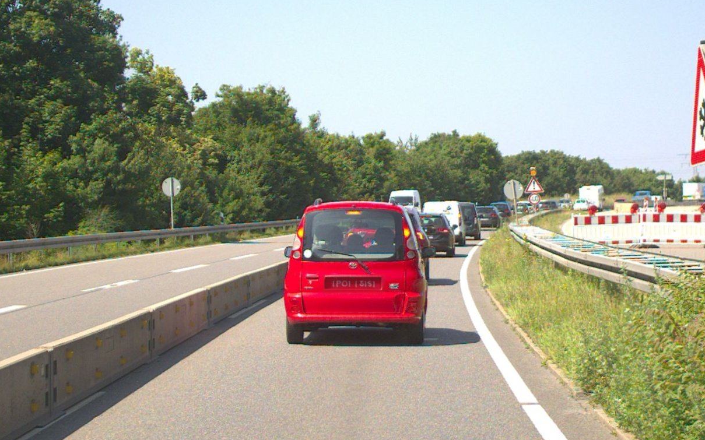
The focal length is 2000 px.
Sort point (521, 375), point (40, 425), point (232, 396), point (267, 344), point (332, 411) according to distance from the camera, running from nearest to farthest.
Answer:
point (40, 425), point (332, 411), point (232, 396), point (521, 375), point (267, 344)

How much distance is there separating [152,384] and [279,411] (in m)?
2.50

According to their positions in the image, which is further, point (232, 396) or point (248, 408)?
point (232, 396)

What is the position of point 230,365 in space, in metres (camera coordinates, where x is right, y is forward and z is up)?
(-1.20, 19.71, -1.43)

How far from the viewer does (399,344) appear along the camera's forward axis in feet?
75.0

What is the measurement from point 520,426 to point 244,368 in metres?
5.46

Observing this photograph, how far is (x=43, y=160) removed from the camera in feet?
224

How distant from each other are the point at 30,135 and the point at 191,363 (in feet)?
166

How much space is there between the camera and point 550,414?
15.2 m

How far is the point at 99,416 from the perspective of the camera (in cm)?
1467

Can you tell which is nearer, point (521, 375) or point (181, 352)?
point (521, 375)

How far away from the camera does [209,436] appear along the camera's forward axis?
1351 cm

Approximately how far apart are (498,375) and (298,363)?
93.9 inches

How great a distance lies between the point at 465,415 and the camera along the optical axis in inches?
593

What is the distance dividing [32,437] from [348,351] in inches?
340

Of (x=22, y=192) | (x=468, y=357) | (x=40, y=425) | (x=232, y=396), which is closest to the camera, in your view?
(x=40, y=425)

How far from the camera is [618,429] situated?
14064 mm

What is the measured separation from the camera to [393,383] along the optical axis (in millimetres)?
17809

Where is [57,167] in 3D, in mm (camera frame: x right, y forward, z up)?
(-11744, 79759, 2062)

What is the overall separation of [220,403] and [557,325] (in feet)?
27.1

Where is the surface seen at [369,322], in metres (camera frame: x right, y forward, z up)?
(0.20, 22.34, -1.14)

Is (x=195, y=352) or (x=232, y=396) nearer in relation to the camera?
(x=232, y=396)

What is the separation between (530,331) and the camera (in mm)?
25388
